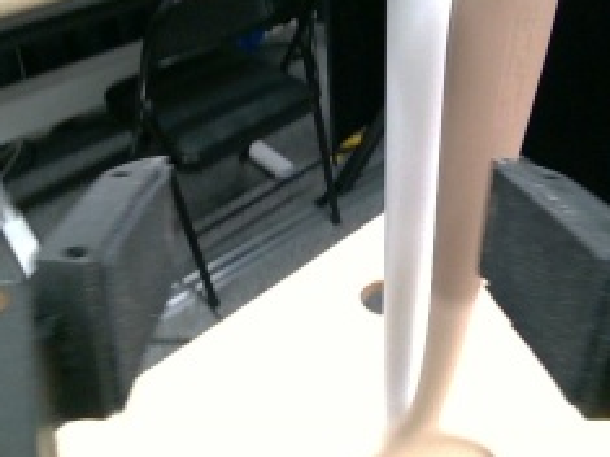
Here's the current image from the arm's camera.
What's the camera depth reading for pixel [224, 164]? (Unit: m) Answer in a sentence.
Pixel [224, 164] has a depth from the camera of 1.80 m.
Give the depth of pixel [183, 180] relative to the camera. (Unit: m) Answer in a sentence.
Along the camera's viewing axis, pixel [183, 180] is 1.75 m out.
I want to know how far pixel [84, 336] is from pixel [188, 437]. (Unit: m) Answer in a sentence.
In the real scene, pixel [84, 336] and pixel [188, 437] are separated by 0.42 m, point to point.
